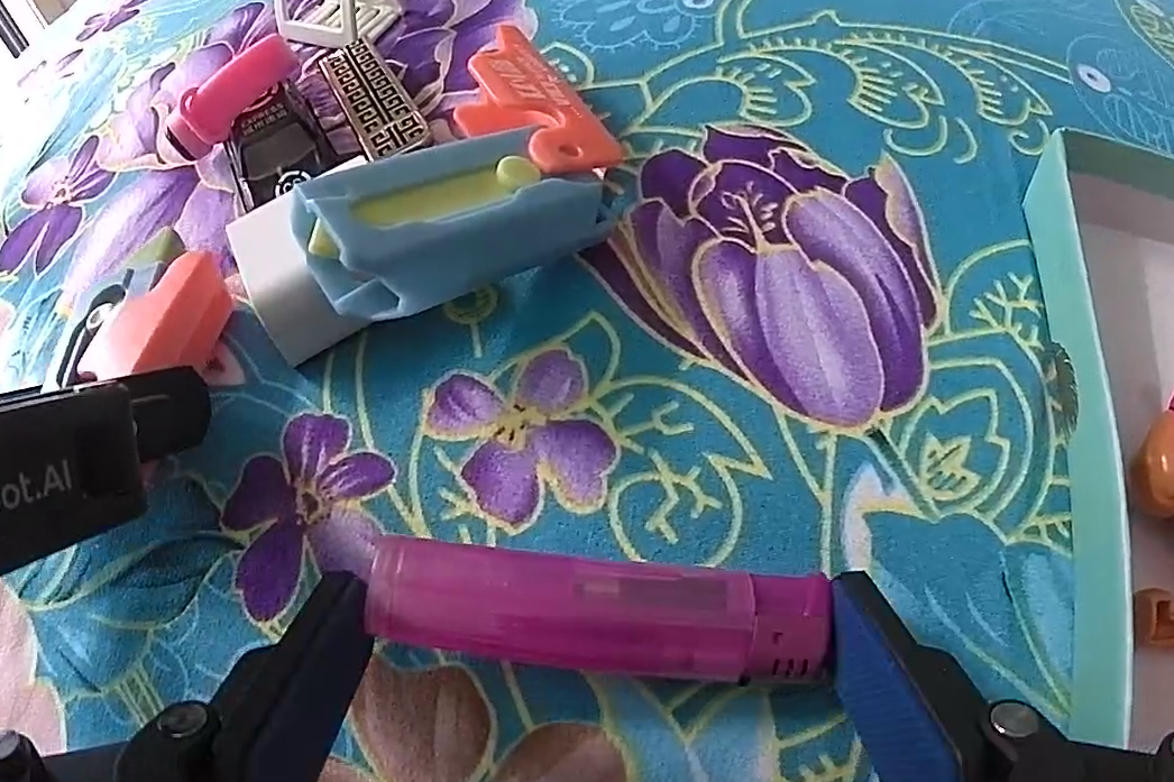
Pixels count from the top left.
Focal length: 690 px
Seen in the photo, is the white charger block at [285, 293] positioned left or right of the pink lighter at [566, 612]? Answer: left
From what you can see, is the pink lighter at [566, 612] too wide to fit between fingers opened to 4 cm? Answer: no
